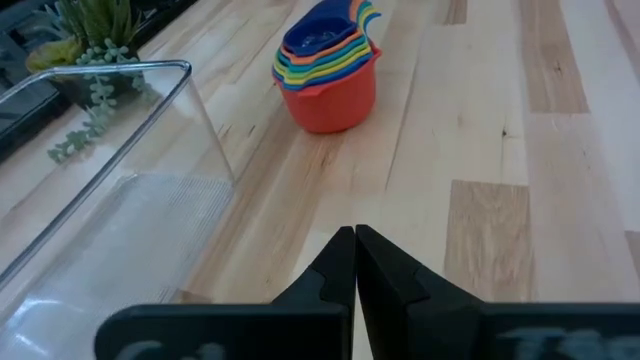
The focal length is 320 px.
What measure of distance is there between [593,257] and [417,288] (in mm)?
160

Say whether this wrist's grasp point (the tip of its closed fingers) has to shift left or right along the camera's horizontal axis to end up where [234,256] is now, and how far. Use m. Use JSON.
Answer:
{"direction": "left", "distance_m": 0.069}

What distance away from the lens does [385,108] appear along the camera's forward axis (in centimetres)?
28.2

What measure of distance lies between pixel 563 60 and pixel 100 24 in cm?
45.1

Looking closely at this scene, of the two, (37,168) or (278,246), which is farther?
(37,168)

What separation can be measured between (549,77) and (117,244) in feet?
1.210

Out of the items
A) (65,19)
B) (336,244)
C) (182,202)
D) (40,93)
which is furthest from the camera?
(40,93)

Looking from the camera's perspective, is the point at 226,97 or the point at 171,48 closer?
the point at 226,97

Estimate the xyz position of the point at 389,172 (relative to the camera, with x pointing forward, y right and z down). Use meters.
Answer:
(0.234, 0.048, -0.008)

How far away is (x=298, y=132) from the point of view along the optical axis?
11.28 inches

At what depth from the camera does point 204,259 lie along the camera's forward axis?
8.65 inches

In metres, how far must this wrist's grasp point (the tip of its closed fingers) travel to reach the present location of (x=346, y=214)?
0.109

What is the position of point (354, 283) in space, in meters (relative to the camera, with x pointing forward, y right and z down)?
(0.068, 0.007, 0.021)

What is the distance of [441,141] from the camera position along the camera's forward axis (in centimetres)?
24.3

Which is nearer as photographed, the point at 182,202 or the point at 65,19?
the point at 182,202

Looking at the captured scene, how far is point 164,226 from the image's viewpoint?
9.78 inches

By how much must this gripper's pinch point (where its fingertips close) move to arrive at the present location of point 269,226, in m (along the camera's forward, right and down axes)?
(0.117, -0.048, 0.011)

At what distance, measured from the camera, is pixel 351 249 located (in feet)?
0.278

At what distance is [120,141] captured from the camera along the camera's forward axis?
0.343 metres

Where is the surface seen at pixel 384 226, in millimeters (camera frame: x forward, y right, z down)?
(206, 39, 27)

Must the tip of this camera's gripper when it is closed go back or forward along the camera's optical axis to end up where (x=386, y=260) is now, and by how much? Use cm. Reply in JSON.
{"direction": "back", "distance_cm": 3.2}

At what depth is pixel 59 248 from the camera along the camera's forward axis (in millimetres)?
257

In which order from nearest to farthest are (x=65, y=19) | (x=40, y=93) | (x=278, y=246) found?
(x=278, y=246) < (x=65, y=19) < (x=40, y=93)

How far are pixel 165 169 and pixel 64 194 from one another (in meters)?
0.104

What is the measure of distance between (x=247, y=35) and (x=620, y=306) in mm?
492

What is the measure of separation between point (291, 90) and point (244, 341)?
0.222 m

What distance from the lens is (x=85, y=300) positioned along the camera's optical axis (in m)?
0.219
